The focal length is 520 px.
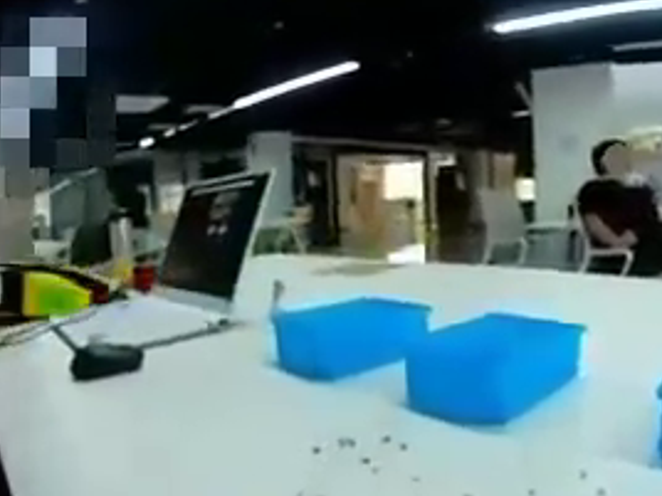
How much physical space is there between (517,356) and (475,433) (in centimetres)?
7.3

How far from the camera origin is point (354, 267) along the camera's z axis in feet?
4.769

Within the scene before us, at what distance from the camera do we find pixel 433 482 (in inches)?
12.54

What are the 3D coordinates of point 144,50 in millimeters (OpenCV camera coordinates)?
(-1736, -1790, 4297)

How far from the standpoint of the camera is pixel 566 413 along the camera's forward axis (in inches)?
15.68

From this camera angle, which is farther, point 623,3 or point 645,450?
point 623,3

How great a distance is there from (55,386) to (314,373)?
320 millimetres

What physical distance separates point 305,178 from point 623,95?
9.766 ft

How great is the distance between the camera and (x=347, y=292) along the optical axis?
107.5cm

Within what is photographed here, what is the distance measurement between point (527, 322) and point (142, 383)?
0.438m

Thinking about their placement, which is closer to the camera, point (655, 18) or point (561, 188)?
point (655, 18)

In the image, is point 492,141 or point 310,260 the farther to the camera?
point 492,141

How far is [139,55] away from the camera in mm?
4365

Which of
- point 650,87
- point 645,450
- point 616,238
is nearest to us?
point 645,450

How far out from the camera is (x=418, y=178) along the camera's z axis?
4690mm

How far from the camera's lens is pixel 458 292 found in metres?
1.002

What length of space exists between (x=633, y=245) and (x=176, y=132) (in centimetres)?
442.2

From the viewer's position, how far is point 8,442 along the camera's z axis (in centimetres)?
39.7

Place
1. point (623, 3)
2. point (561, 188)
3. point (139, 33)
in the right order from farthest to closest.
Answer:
point (561, 188) > point (139, 33) > point (623, 3)

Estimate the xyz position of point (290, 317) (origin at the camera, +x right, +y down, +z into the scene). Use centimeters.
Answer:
(-5.1, 8.4, 63.4)

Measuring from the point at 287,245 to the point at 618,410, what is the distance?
470.8 centimetres

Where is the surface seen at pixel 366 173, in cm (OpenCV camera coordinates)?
(32.4, -69.1, 482.0)

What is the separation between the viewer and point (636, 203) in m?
2.534
